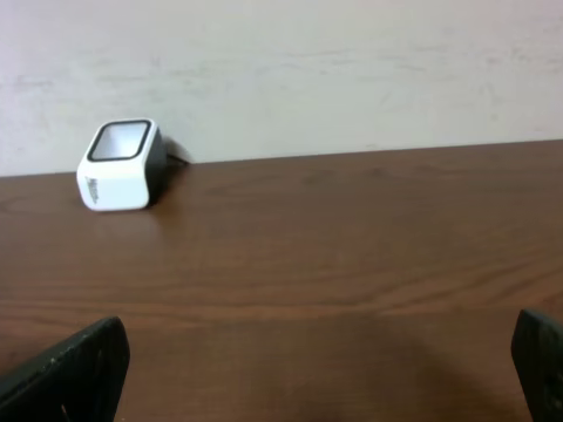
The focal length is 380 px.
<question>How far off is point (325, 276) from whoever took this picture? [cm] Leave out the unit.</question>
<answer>35.9</answer>
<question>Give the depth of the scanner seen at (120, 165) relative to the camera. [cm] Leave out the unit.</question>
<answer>49.2</answer>
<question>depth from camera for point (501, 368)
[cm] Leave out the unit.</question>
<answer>25.2</answer>
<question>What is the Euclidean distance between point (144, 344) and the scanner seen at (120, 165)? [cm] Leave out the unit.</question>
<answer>25.6</answer>
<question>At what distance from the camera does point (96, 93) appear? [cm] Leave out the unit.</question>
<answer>58.3</answer>
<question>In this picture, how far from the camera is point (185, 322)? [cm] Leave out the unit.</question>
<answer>33.1</answer>
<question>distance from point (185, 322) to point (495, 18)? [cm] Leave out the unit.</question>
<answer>54.0</answer>
